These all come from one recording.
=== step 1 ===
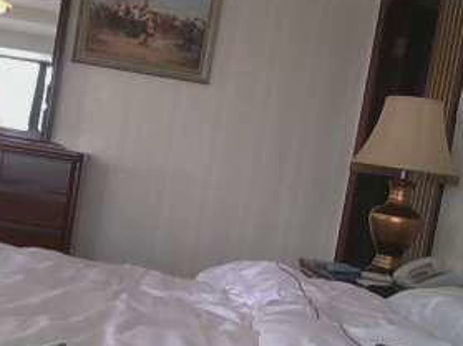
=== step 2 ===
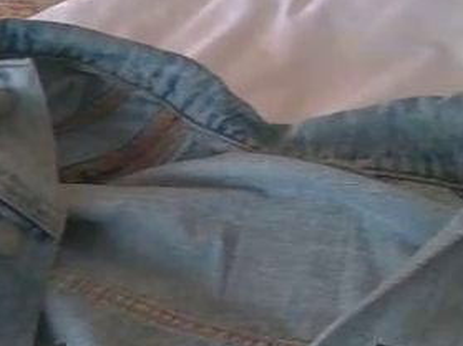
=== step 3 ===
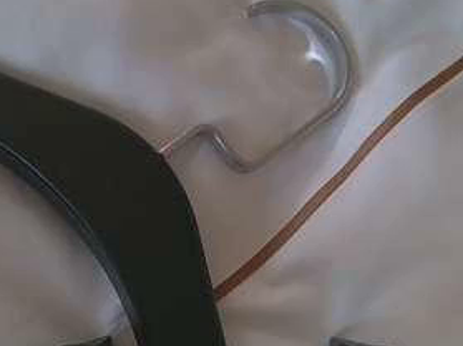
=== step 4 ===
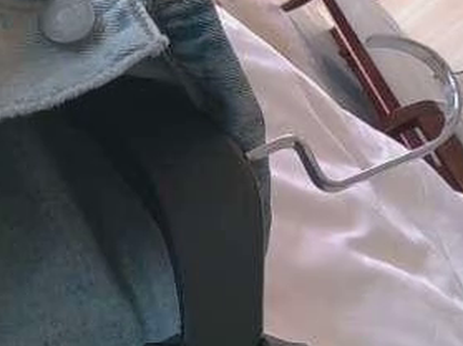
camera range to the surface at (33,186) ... 0.8 feet
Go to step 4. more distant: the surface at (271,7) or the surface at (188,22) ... The surface at (271,7)
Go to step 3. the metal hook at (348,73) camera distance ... 0.9 feet
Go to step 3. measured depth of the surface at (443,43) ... 0.9 feet
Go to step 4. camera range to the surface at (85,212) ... 0.8 feet
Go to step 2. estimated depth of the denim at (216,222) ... 1.1 feet
